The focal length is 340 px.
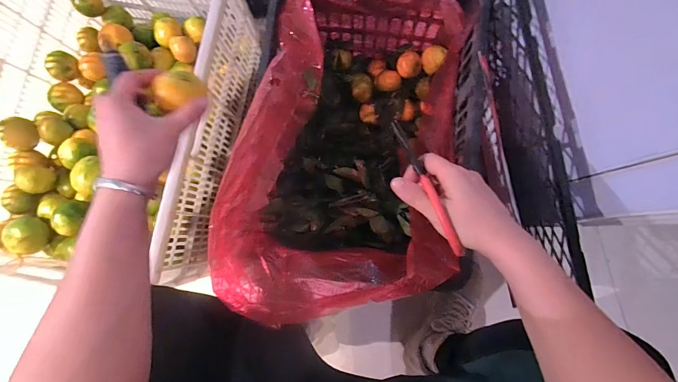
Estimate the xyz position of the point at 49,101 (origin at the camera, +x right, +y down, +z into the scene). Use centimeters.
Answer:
(-57.9, -18.0, 68.3)

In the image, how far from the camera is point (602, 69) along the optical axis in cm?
41.7

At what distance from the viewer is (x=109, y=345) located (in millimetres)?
275

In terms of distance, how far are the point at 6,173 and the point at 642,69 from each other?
1014mm

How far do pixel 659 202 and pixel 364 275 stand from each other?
358mm

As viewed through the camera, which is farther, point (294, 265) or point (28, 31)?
point (28, 31)

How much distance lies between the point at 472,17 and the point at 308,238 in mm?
485

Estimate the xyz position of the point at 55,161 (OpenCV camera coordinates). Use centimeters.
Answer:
(-55.8, -5.8, 67.2)

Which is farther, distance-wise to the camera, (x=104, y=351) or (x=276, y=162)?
(x=276, y=162)

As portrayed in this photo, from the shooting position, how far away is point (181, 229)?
1.896ft

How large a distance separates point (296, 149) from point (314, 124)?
8.3 cm

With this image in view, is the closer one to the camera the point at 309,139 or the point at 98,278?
the point at 98,278

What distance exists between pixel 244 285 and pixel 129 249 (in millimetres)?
168

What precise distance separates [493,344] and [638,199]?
0.25 meters

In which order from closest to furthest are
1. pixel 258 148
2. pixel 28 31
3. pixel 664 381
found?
pixel 664 381 < pixel 258 148 < pixel 28 31

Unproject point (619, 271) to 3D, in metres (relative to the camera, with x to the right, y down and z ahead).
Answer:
(0.647, 0.185, 0.764)

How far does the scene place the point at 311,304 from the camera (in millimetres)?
432

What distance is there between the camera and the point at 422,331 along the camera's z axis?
2.317ft

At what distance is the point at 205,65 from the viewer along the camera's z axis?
53.2 centimetres

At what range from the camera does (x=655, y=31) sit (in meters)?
0.35

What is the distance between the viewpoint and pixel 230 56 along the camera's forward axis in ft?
2.11

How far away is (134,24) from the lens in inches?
31.59

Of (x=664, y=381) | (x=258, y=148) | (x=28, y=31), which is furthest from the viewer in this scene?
(x=28, y=31)
